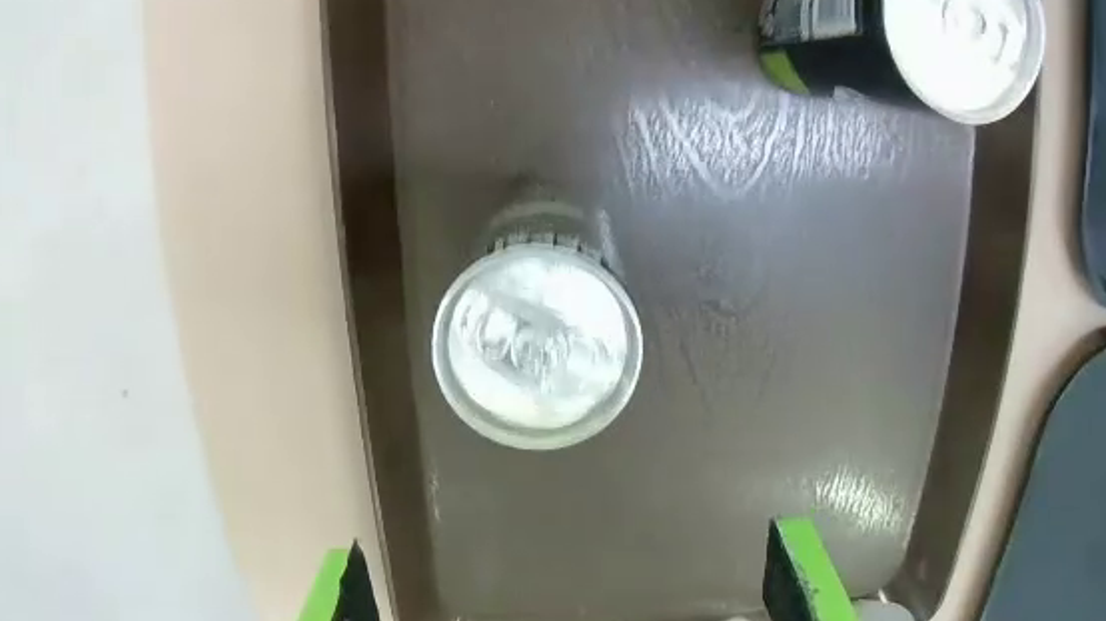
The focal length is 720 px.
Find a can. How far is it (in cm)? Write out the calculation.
Position in the image: (536, 326)
Edges: (454, 281), (637, 373)
Span in the image = √((637 - 454)² + (373 - 281)²) = 205 px
True span ≈ 5.0 cm
Depth = focal length × true span / span in the image = 720 × 5.0 / 205 = 17.6 cm
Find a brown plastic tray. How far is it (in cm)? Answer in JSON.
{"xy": [542, 10], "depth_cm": 25.5}
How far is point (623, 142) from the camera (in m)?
0.272
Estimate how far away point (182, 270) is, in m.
0.292
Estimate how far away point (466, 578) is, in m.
0.342
